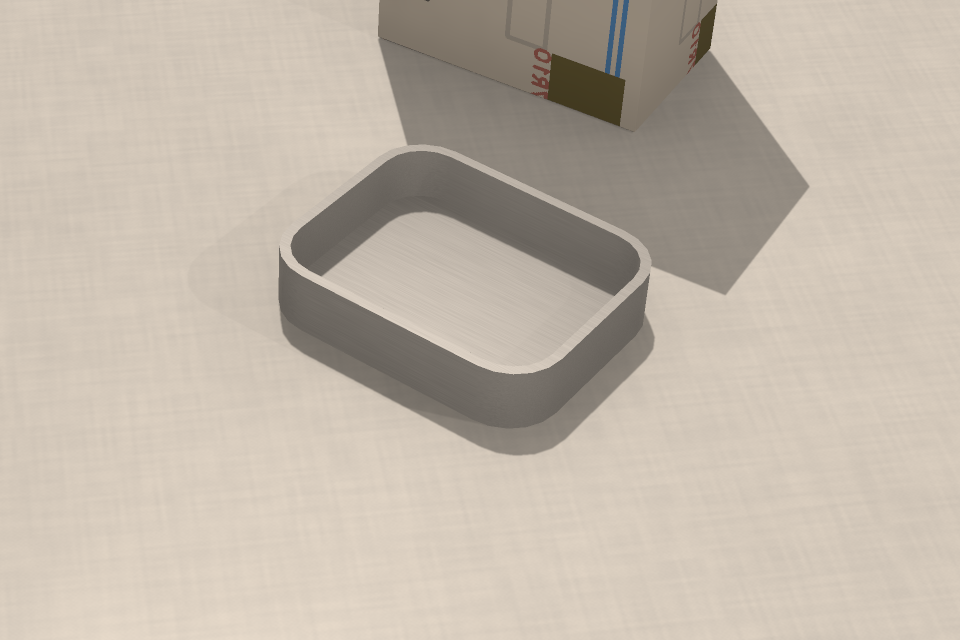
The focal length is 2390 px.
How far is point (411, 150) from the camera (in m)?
0.72
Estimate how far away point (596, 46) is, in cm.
75.2
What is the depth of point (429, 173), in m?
0.72
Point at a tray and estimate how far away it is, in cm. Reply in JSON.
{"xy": [464, 284], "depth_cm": 69.7}
